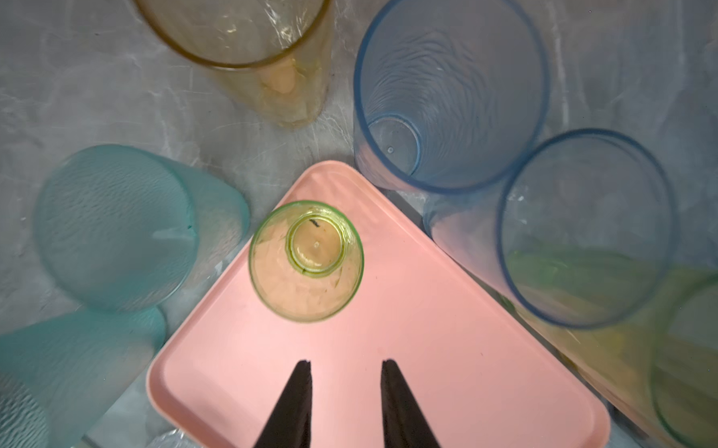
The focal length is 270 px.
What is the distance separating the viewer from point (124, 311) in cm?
13.4

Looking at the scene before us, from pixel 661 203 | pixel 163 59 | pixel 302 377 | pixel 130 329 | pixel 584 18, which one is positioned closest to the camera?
pixel 302 377

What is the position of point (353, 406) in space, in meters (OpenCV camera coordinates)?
(-0.006, 0.165, 0.263)

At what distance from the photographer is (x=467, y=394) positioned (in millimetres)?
270

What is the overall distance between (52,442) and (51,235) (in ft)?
0.35

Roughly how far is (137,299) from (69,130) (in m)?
0.20

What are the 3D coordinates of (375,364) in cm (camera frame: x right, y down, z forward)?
(1.5, 12.6, 26.1)

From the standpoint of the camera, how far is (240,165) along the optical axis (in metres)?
0.24

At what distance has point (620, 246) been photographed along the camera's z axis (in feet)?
0.46

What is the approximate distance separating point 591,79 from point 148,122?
410 mm

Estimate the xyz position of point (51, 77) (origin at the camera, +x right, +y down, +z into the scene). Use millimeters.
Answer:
(-266, -118, 224)

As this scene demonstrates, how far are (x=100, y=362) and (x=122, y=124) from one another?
18.2cm

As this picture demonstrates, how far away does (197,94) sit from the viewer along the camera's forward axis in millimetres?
234

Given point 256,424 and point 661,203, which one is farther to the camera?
point 256,424

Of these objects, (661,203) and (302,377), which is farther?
(661,203)

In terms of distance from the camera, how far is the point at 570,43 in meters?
0.26

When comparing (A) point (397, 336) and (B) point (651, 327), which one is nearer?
(B) point (651, 327)

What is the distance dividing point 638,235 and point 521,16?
0.11 metres

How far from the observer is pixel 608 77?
26.2cm

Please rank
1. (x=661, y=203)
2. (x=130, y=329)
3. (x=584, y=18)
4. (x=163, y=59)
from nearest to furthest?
(x=661, y=203) < (x=130, y=329) < (x=163, y=59) < (x=584, y=18)

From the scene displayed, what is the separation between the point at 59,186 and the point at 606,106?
0.42m

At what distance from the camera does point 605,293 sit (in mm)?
133

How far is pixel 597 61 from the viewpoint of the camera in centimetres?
26.0
